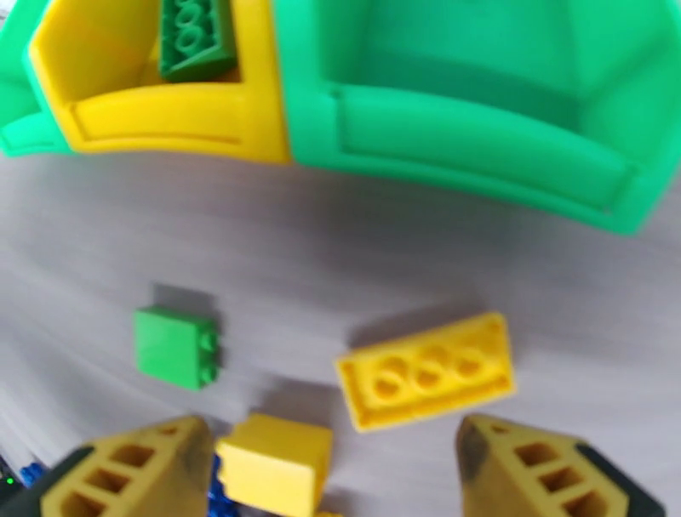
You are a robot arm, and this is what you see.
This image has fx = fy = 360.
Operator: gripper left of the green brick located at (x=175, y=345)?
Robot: no
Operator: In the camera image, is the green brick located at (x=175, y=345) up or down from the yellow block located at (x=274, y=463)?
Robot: up
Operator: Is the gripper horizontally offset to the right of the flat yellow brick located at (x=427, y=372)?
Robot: no
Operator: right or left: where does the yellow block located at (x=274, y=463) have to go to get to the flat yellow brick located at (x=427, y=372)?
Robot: right
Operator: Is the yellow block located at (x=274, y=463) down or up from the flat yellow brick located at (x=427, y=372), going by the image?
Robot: down
